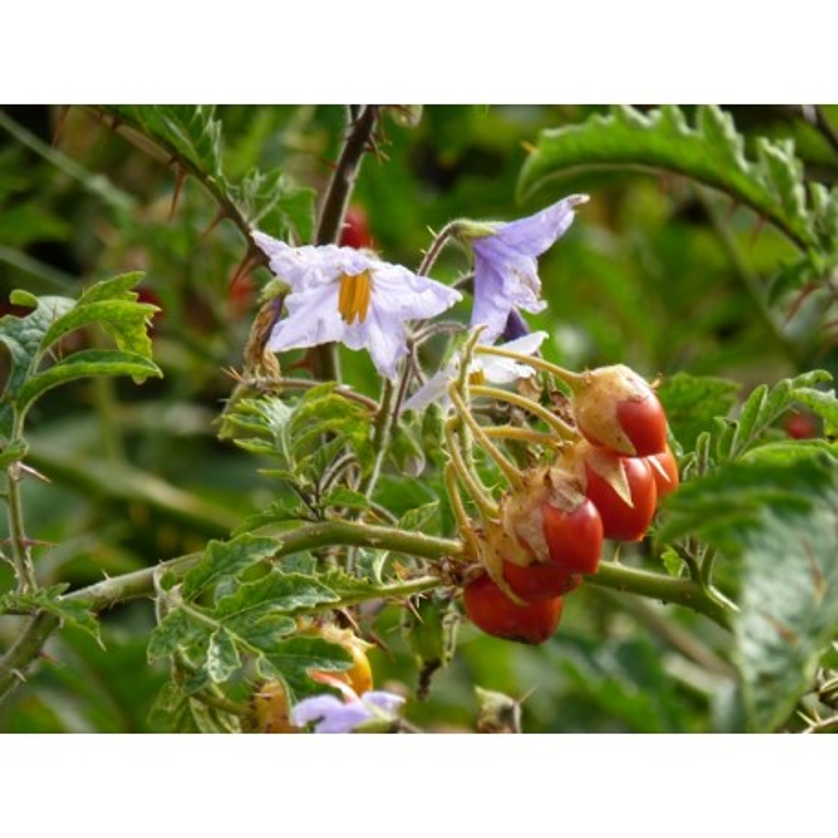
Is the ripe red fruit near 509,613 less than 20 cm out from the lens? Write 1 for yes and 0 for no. 0
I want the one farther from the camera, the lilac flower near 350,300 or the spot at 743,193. The spot at 743,193 is further away.
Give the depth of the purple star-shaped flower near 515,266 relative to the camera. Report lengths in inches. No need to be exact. I'd estimate 19 in.
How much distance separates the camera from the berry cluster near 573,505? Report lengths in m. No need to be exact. Around 0.44 m.
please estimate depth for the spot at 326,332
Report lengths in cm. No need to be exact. It's 50 cm away.
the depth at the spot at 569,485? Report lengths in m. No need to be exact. Looks like 0.44 m.
